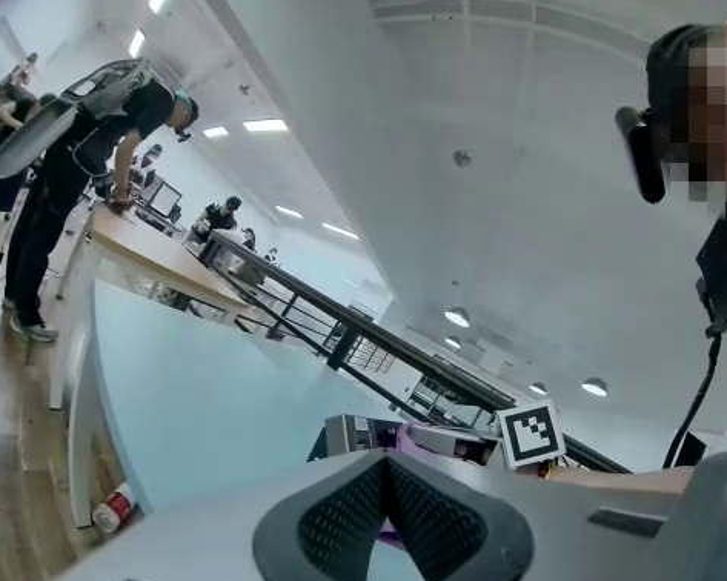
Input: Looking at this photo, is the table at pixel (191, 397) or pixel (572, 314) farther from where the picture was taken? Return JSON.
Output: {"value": "pixel (572, 314)"}
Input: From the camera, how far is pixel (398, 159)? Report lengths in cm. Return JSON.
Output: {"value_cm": 300.2}
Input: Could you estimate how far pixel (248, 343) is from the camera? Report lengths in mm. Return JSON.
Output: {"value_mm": 612}
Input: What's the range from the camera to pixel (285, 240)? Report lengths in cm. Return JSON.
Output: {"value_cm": 670.5}
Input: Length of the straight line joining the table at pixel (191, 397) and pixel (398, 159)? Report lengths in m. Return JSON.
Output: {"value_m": 3.427}
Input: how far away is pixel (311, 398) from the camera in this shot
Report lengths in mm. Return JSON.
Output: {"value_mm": 512}
